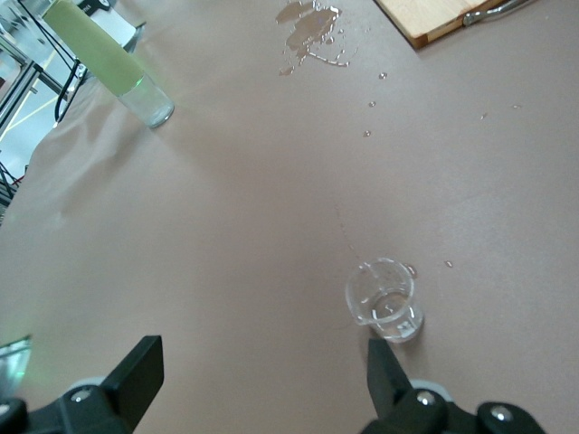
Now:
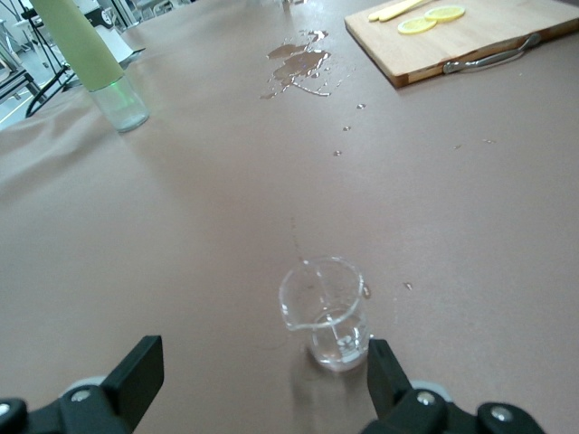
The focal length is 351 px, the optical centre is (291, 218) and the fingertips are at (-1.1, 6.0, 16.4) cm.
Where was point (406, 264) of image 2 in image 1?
[445, 243]
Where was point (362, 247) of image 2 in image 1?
[403, 230]
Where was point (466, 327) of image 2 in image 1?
[502, 298]
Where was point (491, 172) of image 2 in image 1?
[519, 141]
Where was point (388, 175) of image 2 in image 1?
[419, 154]
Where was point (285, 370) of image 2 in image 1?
[354, 345]
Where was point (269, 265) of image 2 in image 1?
[324, 254]
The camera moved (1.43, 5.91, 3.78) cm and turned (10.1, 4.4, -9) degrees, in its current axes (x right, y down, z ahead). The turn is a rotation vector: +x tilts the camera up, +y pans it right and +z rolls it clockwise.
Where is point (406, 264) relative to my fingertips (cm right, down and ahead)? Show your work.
In image 1: (445, 243)
Lens distortion: small
With the camera's turn undone = (445, 243) rotated by (-10.1, -4.4, 9) degrees = (408, 327)
Shift in y = 327 - 264 = 63 px
Pixels from centre = 327 - 218 = 109 px
Depth = (focal length * move down - pixels from centre * move ahead) / shift = (351 * 5.91 - 109 * 3.78) / 63 = (2074.41 - 412.02) / 63 = 1662.39 / 63 = 26.4 cm
Right of the camera = (x - centre x) * depth / focal length = (406 - 291) * 26.4 / 351 = 8.6 cm
Down from the camera = (y - centre y) * depth / focal length = (264 - 218) * 26.4 / 351 = 3.5 cm
Offset = (right, down, depth) - fingertips = (8.6, 3.5, 26.4) - (-1.1, 6.0, 16.4) = (9.7, -2.5, 10.0) cm
Between the fingers? no
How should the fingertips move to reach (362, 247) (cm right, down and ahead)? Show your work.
In image 1: (403, 230)
Lens distortion: small
With the camera's turn undone = (403, 230) rotated by (-10.1, -4.4, 9) degrees = (368, 307)
Shift in y = 307 - 247 = 60 px
Pixels from centre = 307 - 218 = 89 px
Depth = (focal length * move down - pixels from centre * move ahead) / shift = (351 * 5.91 - 89 * 3.78) / 60 = (2074.41 - 336.42) / 60 = 1737.99 / 60 = 29.0 cm
Right of the camera = (x - centre x) * depth / focal length = (362 - 291) * 29.0 / 351 = 5.9 cm
Down from the camera = (y - centre y) * depth / focal length = (247 - 218) * 29.0 / 351 = 2.4 cm
Offset = (right, down, depth) - fingertips = (5.9, 2.4, 29.0) - (-1.1, 6.0, 16.4) = (7.0, -3.6, 12.6) cm
Between the fingers? no
